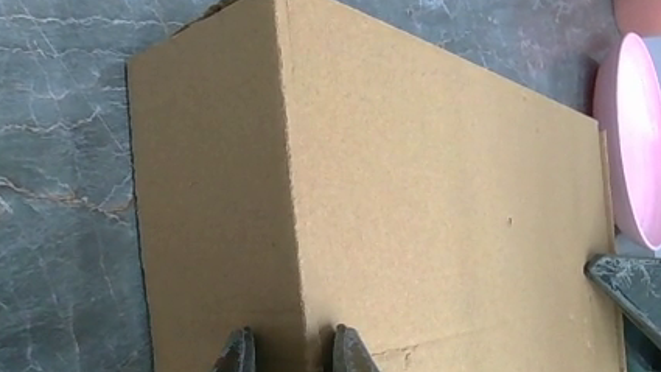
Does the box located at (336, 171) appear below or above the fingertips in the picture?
Above

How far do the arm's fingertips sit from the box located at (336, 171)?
Around 1.7 inches

